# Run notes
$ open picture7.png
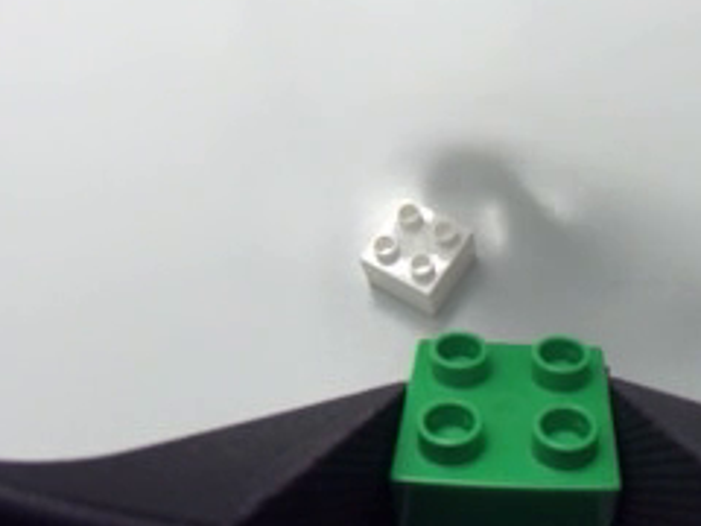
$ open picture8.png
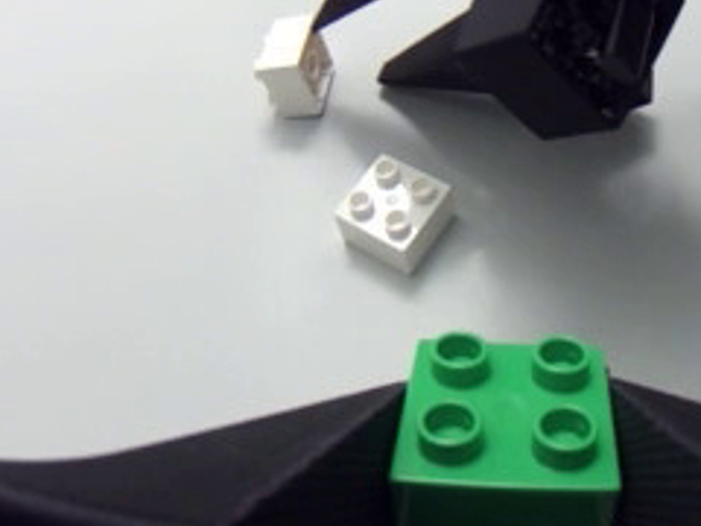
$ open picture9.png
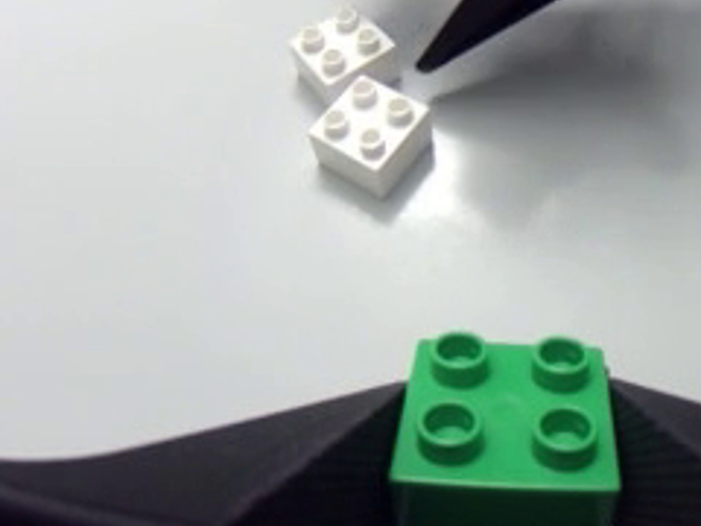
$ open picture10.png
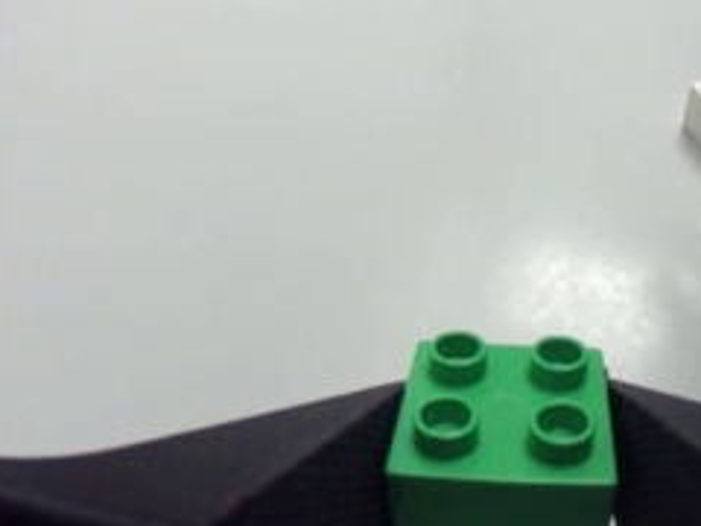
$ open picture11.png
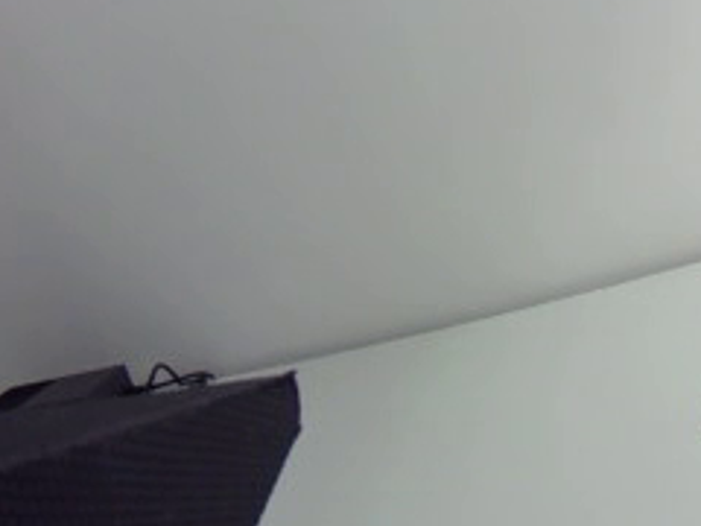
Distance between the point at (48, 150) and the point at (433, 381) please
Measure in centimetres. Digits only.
60
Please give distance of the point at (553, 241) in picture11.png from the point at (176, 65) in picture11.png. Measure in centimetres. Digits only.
51
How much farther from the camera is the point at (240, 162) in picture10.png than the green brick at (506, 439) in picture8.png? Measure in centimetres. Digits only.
14
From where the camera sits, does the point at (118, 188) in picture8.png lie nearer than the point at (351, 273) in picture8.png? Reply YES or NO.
NO
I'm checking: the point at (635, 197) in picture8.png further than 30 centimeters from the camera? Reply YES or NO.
NO
